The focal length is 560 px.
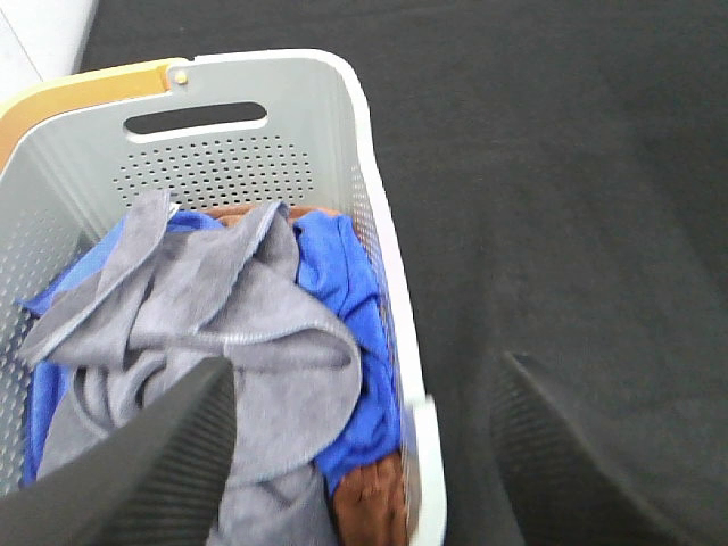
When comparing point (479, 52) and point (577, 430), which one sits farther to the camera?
point (479, 52)

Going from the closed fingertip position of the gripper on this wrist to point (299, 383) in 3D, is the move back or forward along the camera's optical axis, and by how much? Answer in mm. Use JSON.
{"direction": "forward", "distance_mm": 238}

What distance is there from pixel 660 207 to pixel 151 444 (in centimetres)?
57.1

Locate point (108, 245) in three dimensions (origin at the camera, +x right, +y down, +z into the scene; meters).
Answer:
(-0.202, -0.002, 0.451)

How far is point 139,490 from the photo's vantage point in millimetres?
72

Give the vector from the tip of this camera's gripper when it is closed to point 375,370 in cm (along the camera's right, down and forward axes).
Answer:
(0.9, 4.8, 24.7)

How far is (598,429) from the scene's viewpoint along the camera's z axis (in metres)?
0.087

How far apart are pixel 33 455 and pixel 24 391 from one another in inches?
1.63

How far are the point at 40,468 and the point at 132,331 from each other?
95 mm

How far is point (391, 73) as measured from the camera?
2.330 ft

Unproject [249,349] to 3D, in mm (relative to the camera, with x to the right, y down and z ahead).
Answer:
(-74, 67, 368)

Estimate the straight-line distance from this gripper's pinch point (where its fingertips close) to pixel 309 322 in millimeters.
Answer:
233

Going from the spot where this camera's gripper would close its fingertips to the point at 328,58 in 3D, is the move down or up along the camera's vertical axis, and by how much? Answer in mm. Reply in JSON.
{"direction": "up", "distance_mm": 174}

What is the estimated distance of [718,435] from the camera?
0.416m

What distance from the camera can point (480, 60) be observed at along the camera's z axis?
0.714 meters

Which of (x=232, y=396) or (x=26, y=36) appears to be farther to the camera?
(x=26, y=36)

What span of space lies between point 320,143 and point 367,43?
1.100 ft

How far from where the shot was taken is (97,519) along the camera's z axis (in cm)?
6.3

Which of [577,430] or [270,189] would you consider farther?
[270,189]

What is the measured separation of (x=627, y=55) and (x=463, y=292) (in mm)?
414

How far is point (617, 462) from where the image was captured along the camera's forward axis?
0.078 meters

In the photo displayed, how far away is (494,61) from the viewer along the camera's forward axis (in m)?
0.710

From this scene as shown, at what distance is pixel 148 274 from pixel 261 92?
16.6 cm

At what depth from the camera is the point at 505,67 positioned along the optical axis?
70.1 centimetres

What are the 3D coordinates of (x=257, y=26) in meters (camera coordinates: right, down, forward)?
(-0.147, -0.313, 0.798)

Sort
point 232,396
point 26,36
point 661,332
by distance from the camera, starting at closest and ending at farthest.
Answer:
point 232,396, point 661,332, point 26,36

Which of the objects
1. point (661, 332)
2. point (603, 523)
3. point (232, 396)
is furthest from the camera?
point (661, 332)
